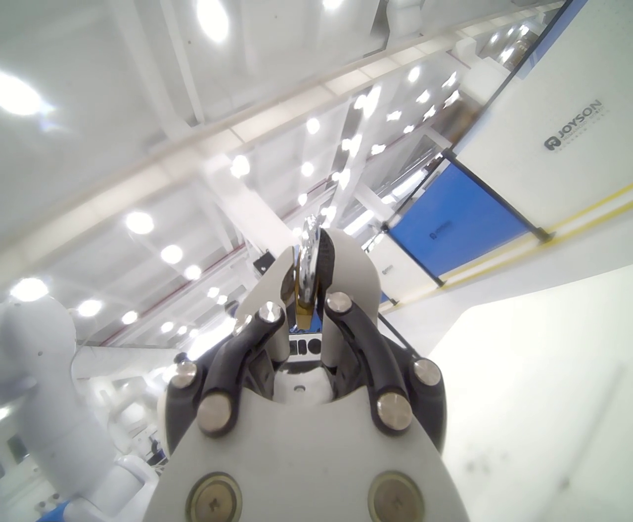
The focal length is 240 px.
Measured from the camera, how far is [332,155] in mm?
5410

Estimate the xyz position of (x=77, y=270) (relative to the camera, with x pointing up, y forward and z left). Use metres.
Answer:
(-0.261, 3.293, 3.373)

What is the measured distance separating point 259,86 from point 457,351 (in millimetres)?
4124

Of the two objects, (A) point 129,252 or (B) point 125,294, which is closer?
(A) point 129,252

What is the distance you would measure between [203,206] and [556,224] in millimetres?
4522

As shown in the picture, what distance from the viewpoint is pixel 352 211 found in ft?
22.250

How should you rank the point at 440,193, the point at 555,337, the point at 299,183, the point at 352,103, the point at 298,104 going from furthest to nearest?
1. the point at 299,183
2. the point at 352,103
3. the point at 298,104
4. the point at 440,193
5. the point at 555,337

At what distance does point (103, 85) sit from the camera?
2.272 metres

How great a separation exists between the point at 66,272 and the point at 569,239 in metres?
5.596

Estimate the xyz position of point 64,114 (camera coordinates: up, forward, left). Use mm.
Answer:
(1396, 2210, 2498)

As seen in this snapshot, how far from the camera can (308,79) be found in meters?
3.921

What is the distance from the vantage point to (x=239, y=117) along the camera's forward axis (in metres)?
3.276

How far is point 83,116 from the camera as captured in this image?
233.8 centimetres

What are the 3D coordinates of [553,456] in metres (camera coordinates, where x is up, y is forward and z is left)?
(-0.211, 0.212, -0.252)

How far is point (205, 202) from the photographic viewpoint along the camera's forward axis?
3.965 meters

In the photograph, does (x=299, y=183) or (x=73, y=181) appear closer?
(x=73, y=181)

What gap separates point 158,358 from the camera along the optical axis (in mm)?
6039

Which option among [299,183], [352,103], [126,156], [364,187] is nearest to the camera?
[126,156]

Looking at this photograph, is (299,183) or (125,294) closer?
(125,294)

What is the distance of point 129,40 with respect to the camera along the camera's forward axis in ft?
6.934

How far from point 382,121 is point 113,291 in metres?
6.198

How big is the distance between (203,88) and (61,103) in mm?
1504

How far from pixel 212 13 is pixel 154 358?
23.041 feet
